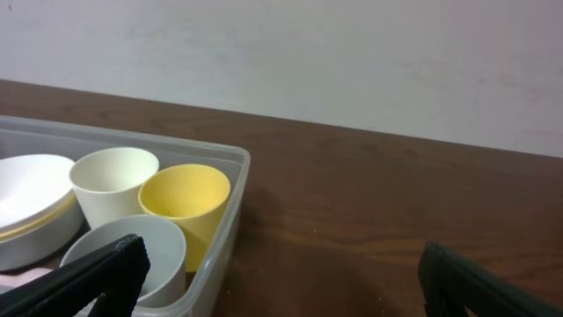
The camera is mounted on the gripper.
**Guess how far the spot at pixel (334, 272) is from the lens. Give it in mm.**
Approx. 293 millimeters

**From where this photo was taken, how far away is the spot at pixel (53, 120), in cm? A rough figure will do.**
Approx. 53 centimeters

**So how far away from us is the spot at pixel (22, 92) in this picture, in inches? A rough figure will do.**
Approx. 25 inches

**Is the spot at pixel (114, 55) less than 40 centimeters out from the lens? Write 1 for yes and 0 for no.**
0

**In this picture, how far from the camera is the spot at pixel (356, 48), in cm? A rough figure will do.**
Approx. 52 centimeters

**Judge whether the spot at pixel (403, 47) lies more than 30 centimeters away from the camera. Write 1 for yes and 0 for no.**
1

